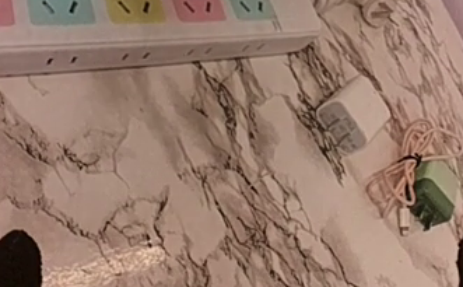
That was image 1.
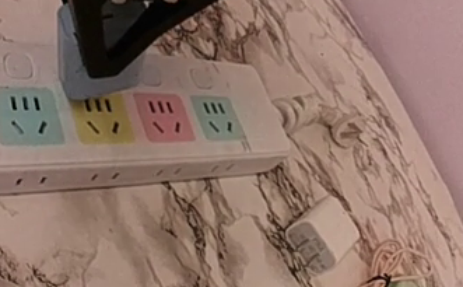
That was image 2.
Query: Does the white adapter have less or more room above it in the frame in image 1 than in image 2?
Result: Less.
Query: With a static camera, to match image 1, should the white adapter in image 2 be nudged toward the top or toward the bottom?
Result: Toward the top.
